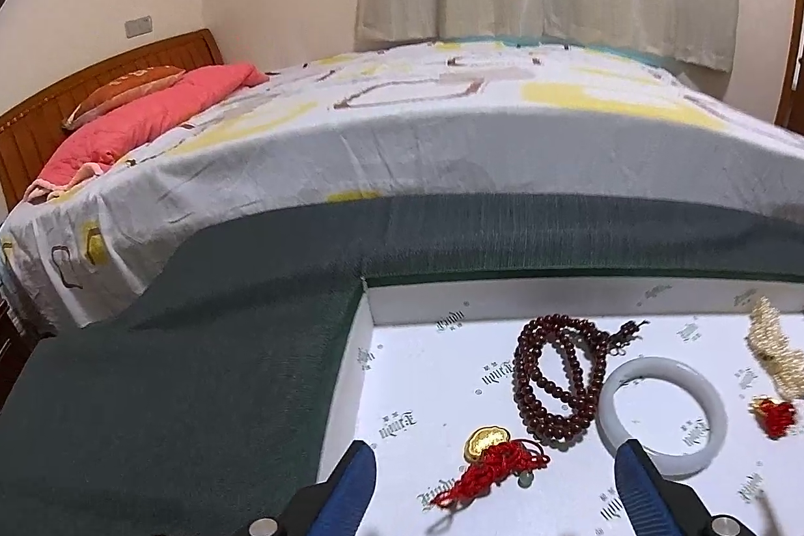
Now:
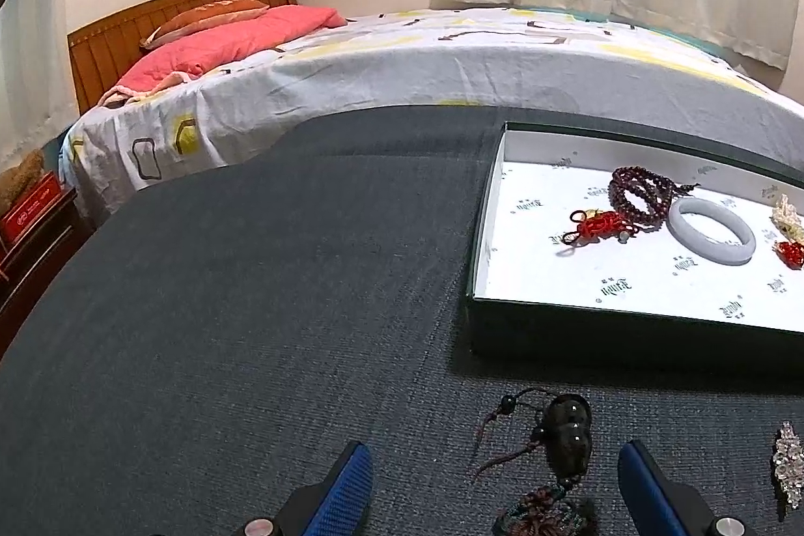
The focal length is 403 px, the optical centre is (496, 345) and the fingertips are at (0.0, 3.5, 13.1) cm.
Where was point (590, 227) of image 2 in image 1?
[474, 478]
